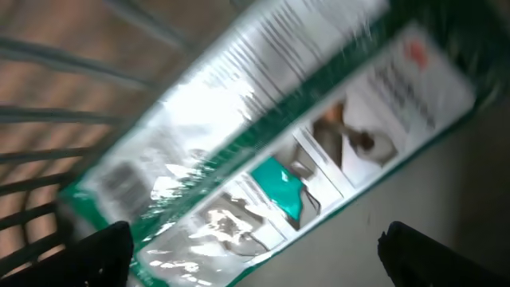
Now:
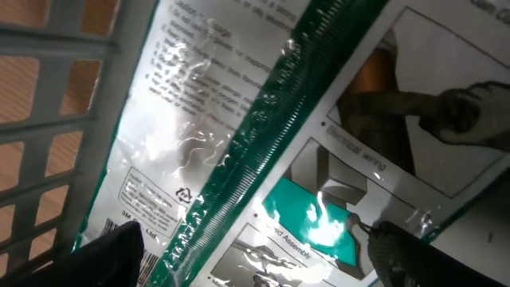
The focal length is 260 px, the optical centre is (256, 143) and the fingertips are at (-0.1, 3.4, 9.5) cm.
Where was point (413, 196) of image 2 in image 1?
[337, 182]
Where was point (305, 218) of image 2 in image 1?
[275, 184]
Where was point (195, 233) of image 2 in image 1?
[197, 183]
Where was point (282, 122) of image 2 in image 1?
[279, 124]
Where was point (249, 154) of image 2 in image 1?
[254, 139]
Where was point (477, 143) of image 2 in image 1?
[372, 159]
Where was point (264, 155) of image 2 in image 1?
[263, 141]
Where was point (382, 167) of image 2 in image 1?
[326, 162]
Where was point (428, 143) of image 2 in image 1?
[350, 153]
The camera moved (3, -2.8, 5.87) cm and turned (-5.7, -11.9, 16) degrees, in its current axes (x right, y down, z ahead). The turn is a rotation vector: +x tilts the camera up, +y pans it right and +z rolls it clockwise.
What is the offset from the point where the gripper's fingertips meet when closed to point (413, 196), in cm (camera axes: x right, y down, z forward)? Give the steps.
Same point in image 1: (337, 182)
Lens distortion: small
Corrected for the turn = (337, 182) rotated by (5.7, 11.9, -16) degrees = (405, 125)
Parallax in y = 125 − 196 = -71 px
Pixels from centre = 125 − 143 = -18 px
Depth = (focal length × move down − pixels from centre × move ahead) ÷ parallax = (260 × (-2.8) − (-18) × 5.87) ÷ (-71) = (-728 − (-105.66)) ÷ (-71) = -622.34 ÷ (-71) = 8.8 cm
Right of the camera = (x − centre x) × depth ÷ focal length = (413 − 256) × 8.8 ÷ 260 = 5.3 cm
Down from the camera = (y − centre y) × depth ÷ focal length = (196 − 143) × 8.8 ÷ 260 = 1.8 cm
From the fingertips = (right, down, depth) − fingertips = (5.3, 1.8, 8.8) − (-0.1, 3.4, 9.5) = (5.4, -1.6, -0.7) cm
If I closed now, would that point be between the fingertips? no
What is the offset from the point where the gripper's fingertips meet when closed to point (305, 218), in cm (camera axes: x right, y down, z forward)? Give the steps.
Same point in image 1: (275, 184)
Lens distortion: small
Corrected for the turn = (275, 184) rotated by (5.7, 11.9, -16) degrees = (337, 145)
Parallax in y = 145 − 218 = -73 px
Pixels from centre = 145 − 143 = 2 px
Depth = (focal length × move down − pixels from centre × move ahead) ÷ parallax = (260 × (-2.8) − 2 × 5.87) ÷ (-73) = (-728 − 11.74) ÷ (-73) = -739.74 ÷ (-73) = 10.1 cm
Right of the camera = (x − centre x) × depth ÷ focal length = (305 − 256) × 10.1 ÷ 260 = 1.9 cm
Down from the camera = (y − centre y) × depth ÷ focal length = (218 − 143) × 10.1 ÷ 260 = 2.9 cm
From the fingertips = (right, down, depth) − fingertips = (1.9, 2.9, 10.1) − (-0.1, 3.4, 9.5) = (2.0, -0.5, 0.6) cm
If I closed now, would that point be between the fingertips? maybe
